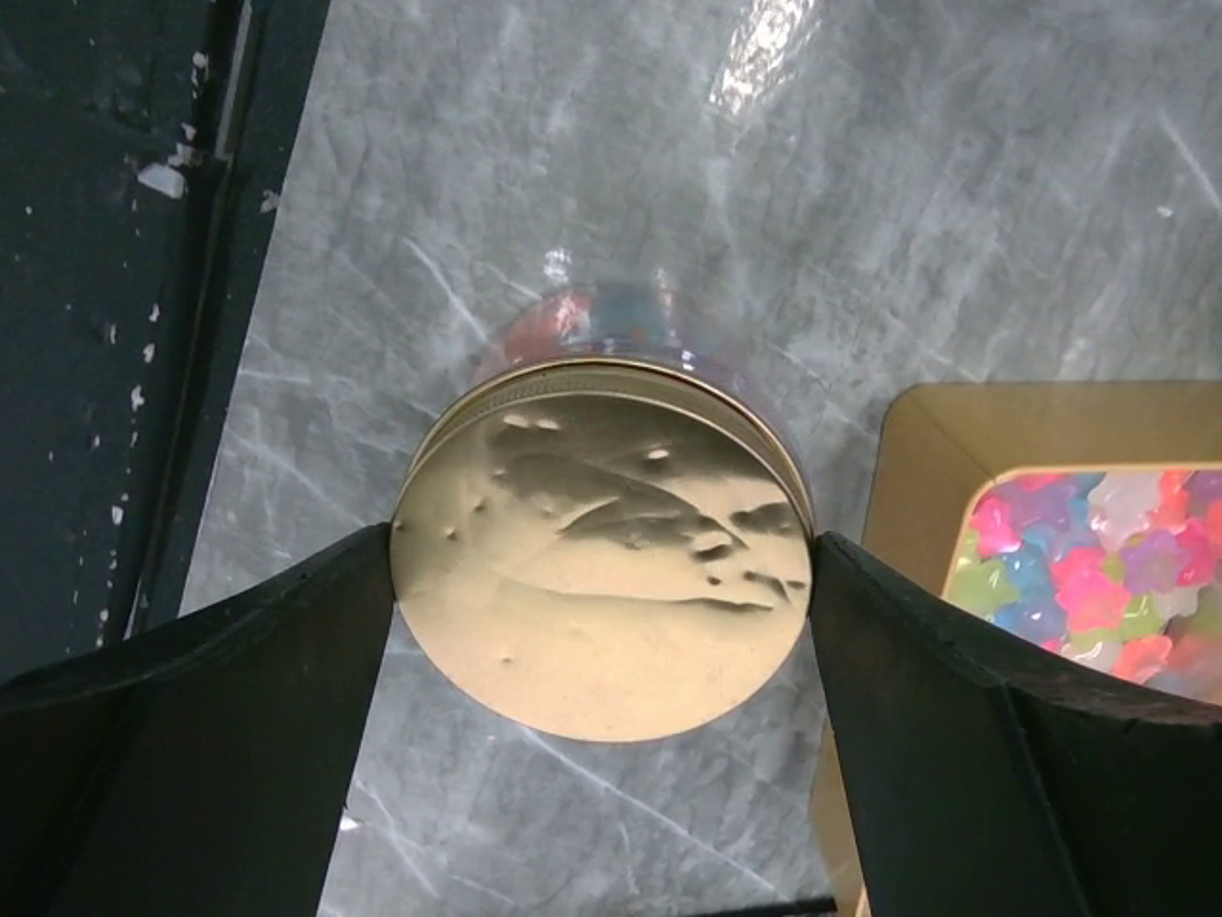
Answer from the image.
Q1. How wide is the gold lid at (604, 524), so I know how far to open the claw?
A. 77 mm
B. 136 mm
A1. A.

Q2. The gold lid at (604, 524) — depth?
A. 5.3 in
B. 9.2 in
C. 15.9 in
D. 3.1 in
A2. A.

